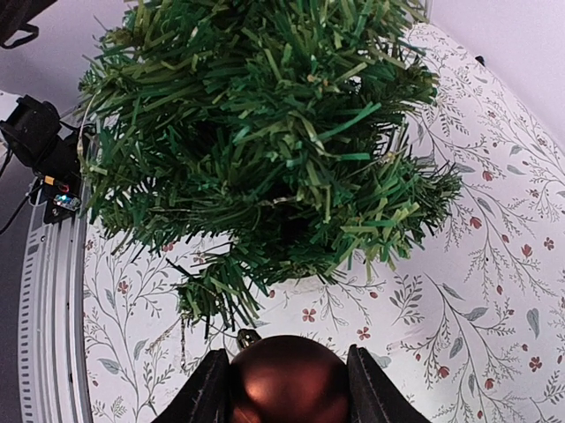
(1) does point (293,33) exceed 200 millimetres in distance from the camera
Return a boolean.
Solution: false
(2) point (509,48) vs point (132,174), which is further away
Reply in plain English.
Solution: Of point (509,48) and point (132,174), the more remote from the camera is point (509,48).
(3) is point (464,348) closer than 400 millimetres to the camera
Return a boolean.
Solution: true
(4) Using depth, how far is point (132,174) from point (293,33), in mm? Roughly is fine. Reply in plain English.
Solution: distance from point (132,174) to point (293,33) is roughly 73 millimetres
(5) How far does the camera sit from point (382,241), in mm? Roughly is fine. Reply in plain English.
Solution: Seen from the camera, point (382,241) lies at a depth of 87 millimetres.
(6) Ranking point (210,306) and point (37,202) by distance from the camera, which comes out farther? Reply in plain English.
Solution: Checking point (210,306) against point (37,202), the farther from the camera turns out to be point (37,202).
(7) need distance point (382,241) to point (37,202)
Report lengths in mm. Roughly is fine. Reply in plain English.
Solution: The actual distance between point (382,241) and point (37,202) is close to 562 millimetres.
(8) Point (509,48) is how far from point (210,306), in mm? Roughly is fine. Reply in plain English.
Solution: The distance from point (210,306) to point (509,48) is 590 millimetres.
